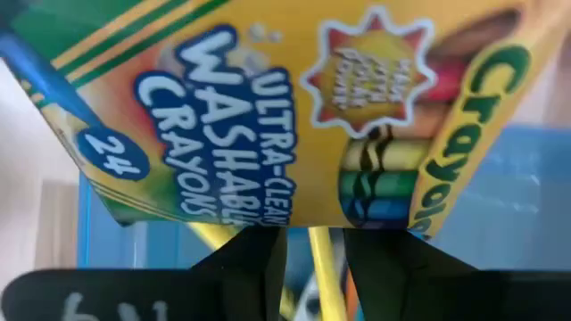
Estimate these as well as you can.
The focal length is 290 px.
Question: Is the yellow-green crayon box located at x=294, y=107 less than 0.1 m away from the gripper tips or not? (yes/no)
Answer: Yes.

